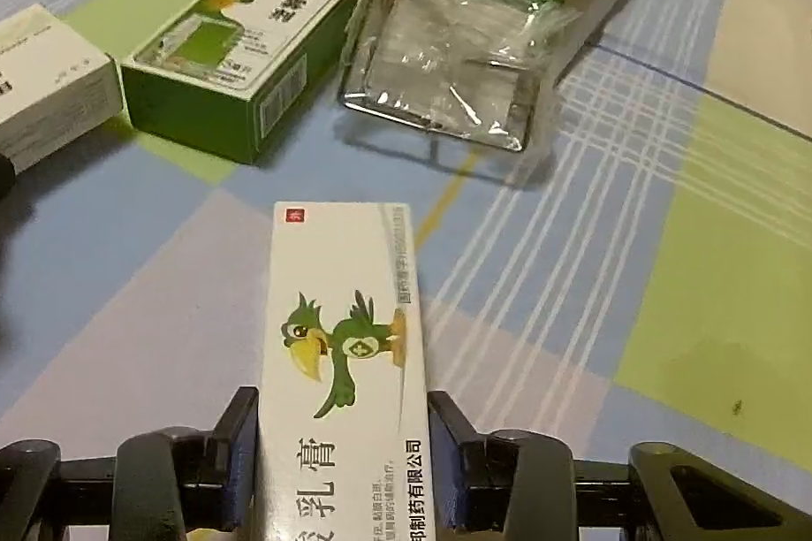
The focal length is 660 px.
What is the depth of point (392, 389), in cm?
13.3
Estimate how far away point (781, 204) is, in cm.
22.8
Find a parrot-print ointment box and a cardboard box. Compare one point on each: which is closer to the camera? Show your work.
Parrot-print ointment box: at (345, 515), depth: about 11.7 cm
Cardboard box: at (218, 80), depth: about 21.7 cm
Compare the depths: 11.7 < 21.7
Closer to the camera: parrot-print ointment box
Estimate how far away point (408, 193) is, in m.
0.227
